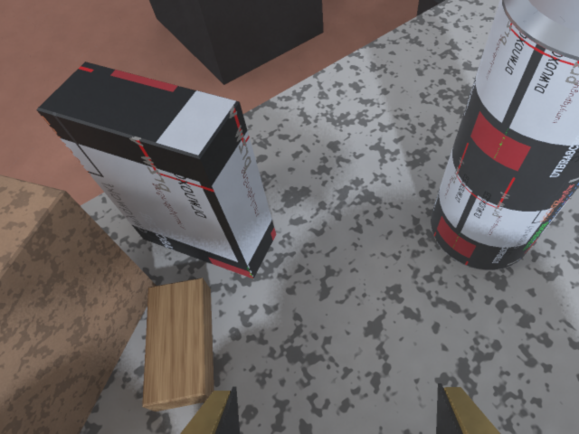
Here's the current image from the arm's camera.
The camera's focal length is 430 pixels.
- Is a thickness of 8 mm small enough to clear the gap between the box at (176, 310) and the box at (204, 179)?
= yes
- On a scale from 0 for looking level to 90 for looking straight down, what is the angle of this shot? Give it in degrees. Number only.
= 57
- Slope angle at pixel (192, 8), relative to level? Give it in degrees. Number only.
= 90
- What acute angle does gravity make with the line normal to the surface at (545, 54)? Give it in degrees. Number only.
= 89
